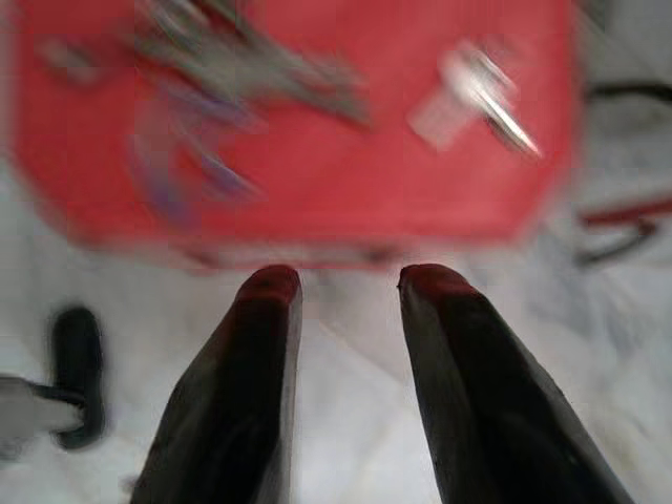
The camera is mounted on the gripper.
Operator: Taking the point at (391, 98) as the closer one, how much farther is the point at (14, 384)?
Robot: 23.2 cm.
